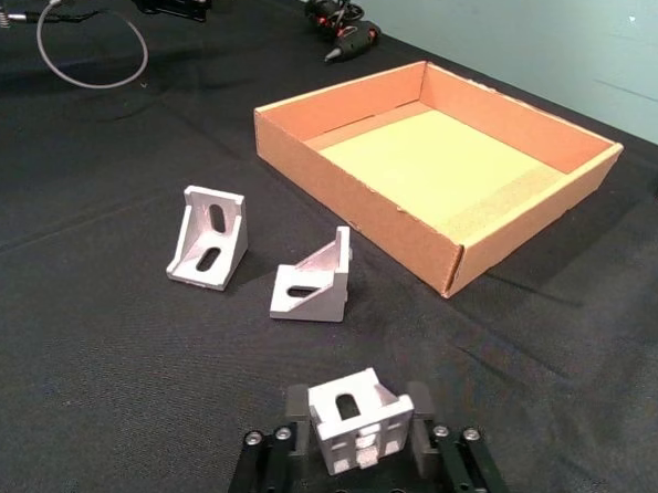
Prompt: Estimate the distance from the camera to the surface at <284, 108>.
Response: 13.7 inches

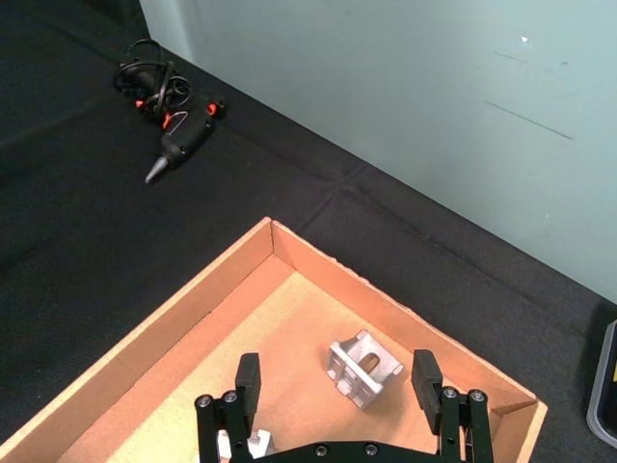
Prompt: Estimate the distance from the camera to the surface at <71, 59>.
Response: 17.4 inches

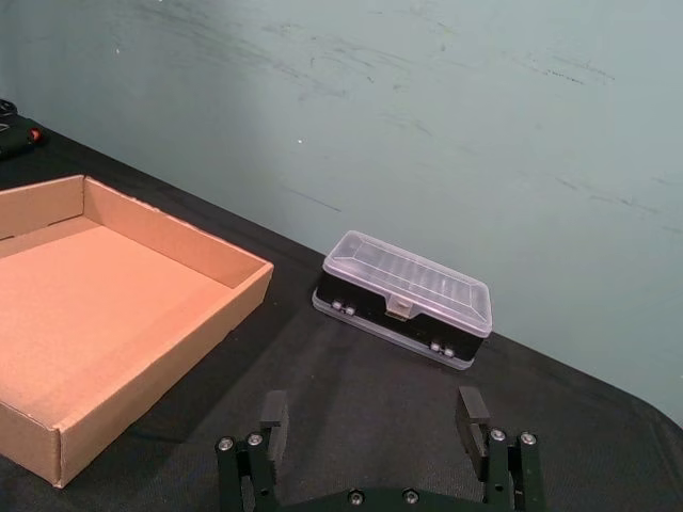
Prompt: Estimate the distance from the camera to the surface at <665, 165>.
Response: 22.0 inches

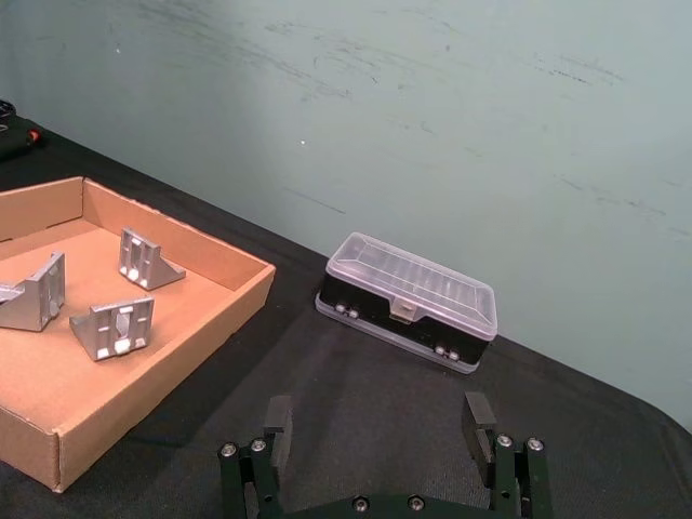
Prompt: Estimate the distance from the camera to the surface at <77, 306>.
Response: 11.5 inches

